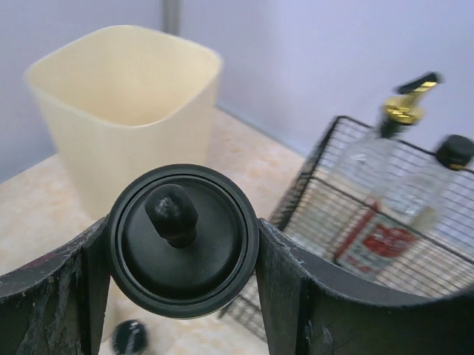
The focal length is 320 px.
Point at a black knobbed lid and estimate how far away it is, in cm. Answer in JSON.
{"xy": [183, 229], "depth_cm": 10.1}
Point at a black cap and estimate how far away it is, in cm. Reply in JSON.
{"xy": [458, 149], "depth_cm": 29.1}
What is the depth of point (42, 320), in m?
0.071
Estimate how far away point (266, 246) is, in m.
0.118
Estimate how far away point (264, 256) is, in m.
0.121
